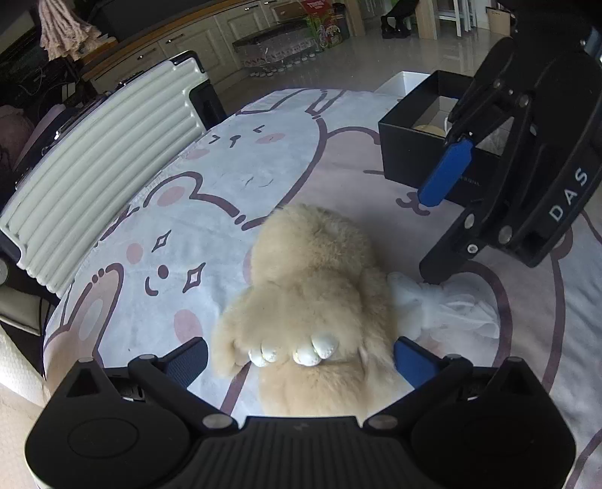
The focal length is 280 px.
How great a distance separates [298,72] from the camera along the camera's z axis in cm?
112.4

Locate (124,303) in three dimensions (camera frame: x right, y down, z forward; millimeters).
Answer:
(-216, 36, 296)

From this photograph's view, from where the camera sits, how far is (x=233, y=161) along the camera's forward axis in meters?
0.39

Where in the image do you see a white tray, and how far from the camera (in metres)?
(403, 81), 0.602 metres

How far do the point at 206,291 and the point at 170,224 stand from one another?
146 mm

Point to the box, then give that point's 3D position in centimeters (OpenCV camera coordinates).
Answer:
(418, 151), at (10.7, -11.2, 22.1)

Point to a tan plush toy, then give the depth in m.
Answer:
[312, 286], 0.150 m

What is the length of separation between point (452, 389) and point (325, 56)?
167.5cm

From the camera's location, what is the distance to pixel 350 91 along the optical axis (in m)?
0.44

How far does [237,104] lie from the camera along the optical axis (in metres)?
1.03

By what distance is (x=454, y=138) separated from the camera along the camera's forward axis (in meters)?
0.14

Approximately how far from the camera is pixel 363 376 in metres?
0.14

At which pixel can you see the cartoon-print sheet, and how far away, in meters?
(211, 181), 0.377 meters

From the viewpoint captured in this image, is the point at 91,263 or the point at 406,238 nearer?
the point at 406,238

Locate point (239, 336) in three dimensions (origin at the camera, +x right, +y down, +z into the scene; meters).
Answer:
(-0.038, 0.038, 0.167)

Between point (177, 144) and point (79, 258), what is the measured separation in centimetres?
27.2

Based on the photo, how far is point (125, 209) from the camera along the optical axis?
15.82 inches

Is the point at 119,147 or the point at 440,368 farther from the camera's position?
the point at 119,147

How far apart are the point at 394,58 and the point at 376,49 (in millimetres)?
250

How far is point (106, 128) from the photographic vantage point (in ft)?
1.06

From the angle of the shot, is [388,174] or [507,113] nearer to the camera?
[507,113]
